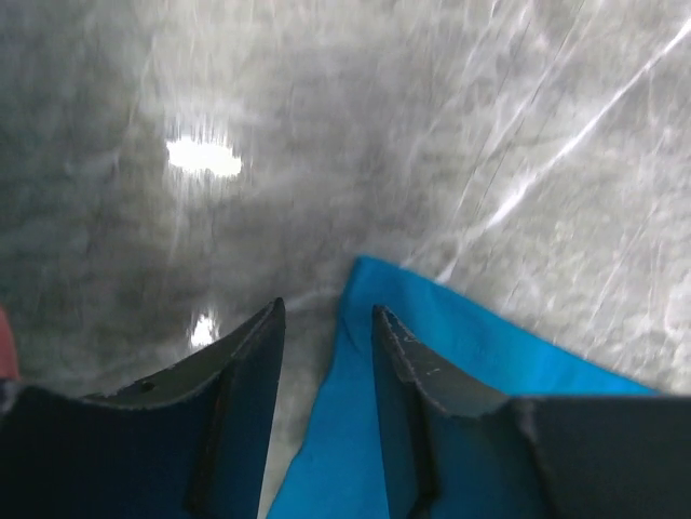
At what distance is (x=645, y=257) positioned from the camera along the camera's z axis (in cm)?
17.2

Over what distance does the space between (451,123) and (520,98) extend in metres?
0.027

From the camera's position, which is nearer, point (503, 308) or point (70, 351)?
point (70, 351)

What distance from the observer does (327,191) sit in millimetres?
146

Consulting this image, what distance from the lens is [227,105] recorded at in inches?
5.27

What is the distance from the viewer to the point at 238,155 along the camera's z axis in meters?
0.138

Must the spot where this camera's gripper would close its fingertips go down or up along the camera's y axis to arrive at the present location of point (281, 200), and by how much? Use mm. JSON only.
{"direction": "up", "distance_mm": 39}

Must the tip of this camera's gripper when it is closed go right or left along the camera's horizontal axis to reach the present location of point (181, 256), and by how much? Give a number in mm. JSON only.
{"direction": "left", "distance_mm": 49}

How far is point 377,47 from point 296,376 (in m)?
0.120

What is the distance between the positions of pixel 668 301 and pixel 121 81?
22.5 cm

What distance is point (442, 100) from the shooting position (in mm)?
143

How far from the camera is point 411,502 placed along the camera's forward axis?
7.2 cm

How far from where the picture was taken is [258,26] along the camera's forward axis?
5.09 inches

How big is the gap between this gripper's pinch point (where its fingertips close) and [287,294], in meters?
0.016

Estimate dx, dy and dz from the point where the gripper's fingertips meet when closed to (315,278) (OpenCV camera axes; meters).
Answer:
(-0.004, -0.012, 0.003)

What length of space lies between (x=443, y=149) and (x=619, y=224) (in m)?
0.080

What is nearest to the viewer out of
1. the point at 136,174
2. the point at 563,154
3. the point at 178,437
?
the point at 178,437

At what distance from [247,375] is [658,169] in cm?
17.0

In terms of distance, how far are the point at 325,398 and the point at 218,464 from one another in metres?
0.093

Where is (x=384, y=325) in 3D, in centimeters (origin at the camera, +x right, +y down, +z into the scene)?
(1.1, 1.8, 11.9)

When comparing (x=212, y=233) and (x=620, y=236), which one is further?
(x=620, y=236)

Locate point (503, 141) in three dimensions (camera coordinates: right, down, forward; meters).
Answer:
(0.057, -0.043, 0.150)

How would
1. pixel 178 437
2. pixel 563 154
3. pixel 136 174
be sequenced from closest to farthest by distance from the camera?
pixel 178 437
pixel 136 174
pixel 563 154

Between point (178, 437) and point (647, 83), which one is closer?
point (178, 437)

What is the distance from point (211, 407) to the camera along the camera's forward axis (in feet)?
0.236

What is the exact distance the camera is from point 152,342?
150mm

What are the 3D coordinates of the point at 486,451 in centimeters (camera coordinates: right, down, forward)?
(1.4, 1.8, 4.0)
